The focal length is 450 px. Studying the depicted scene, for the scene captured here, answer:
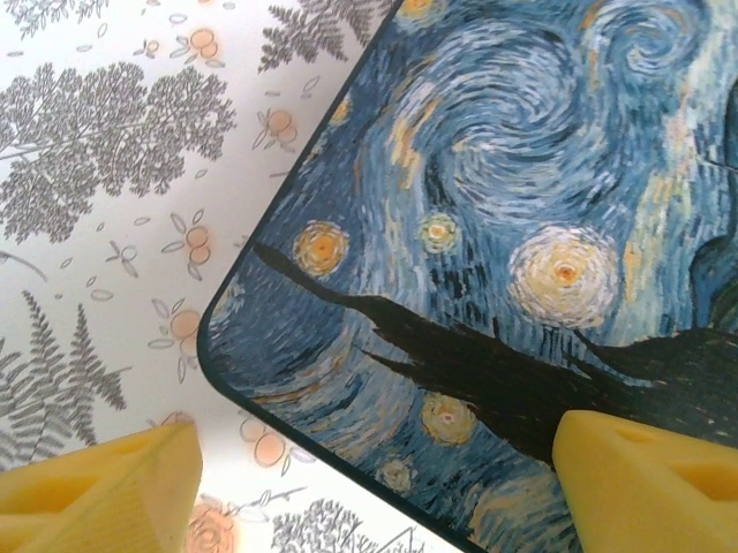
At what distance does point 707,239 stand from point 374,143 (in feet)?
0.265

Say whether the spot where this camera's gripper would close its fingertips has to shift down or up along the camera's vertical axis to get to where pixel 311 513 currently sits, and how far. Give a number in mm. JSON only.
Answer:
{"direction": "down", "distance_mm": 53}

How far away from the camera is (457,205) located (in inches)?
4.35

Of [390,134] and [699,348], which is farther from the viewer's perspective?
[390,134]

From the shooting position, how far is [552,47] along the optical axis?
4.36 inches

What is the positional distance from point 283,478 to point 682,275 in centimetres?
14.6

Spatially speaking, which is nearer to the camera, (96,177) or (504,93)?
(504,93)

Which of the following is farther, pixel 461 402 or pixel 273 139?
pixel 273 139

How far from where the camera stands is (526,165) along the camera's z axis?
0.109m

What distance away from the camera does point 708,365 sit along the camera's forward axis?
0.312 ft

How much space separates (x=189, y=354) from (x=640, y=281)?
0.527ft

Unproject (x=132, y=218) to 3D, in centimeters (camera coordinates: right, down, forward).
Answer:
(-10.6, -2.6, 19.6)

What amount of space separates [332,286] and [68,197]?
161mm

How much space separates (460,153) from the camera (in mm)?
112

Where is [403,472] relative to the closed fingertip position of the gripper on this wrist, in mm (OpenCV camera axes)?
(5, 11, 11)

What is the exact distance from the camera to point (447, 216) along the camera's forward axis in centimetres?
11.1

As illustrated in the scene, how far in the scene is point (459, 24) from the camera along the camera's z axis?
0.117 metres

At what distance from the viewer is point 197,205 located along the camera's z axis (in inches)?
7.63

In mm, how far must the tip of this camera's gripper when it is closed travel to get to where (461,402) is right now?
22

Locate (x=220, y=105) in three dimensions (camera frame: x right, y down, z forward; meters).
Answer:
(-0.069, -0.078, 0.201)

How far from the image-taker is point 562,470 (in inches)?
3.75

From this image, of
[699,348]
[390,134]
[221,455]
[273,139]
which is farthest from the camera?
[273,139]

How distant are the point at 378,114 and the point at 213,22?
14.3 cm

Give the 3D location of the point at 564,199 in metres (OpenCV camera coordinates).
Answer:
(0.045, -0.018, 0.106)

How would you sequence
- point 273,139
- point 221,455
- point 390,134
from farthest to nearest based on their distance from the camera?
point 273,139, point 221,455, point 390,134

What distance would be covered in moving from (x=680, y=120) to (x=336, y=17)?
156mm

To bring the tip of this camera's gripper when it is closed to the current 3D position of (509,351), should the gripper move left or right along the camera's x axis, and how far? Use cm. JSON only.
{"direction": "right", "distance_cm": 3.0}
